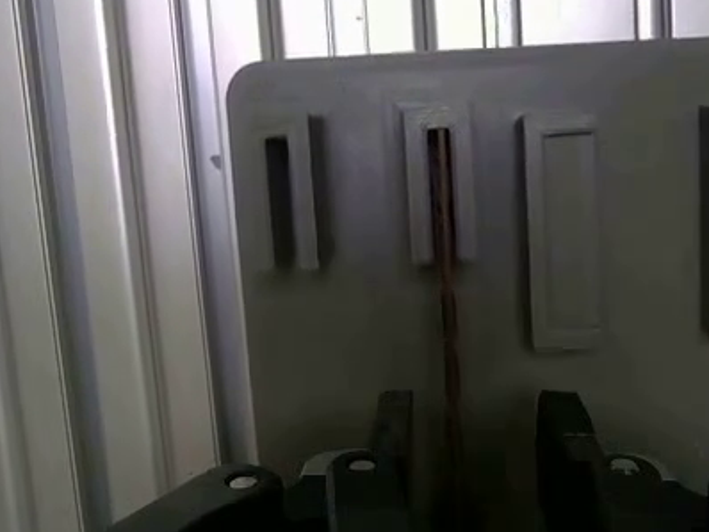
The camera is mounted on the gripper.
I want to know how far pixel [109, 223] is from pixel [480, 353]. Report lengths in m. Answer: 0.103
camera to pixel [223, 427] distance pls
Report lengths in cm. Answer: 20.0
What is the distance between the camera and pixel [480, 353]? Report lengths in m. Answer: 0.180
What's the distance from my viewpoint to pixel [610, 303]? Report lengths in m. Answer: 0.175
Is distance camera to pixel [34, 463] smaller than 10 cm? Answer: no
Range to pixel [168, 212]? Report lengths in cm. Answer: 19.0
